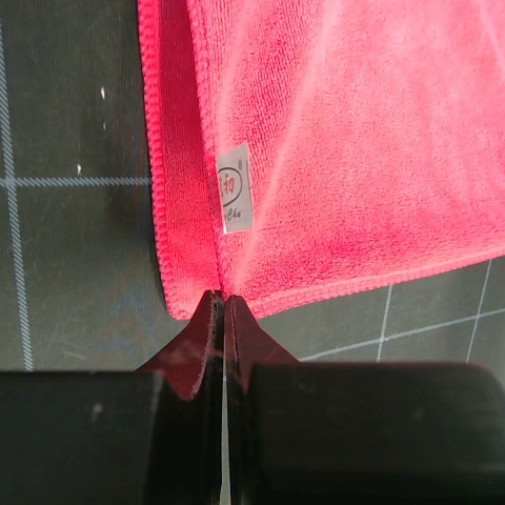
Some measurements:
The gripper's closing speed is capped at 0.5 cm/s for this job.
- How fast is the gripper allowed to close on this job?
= It may close at no more than 0.5 cm/s.
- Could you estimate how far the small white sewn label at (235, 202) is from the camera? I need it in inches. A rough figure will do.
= 7
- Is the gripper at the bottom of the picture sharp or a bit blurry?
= A bit blurry
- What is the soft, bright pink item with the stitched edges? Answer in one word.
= Cloth
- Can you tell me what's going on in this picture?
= A dark gripper is at the edge of a folded pink cloth with a small tag, which lies on a dark surface marked with pale grid lines.
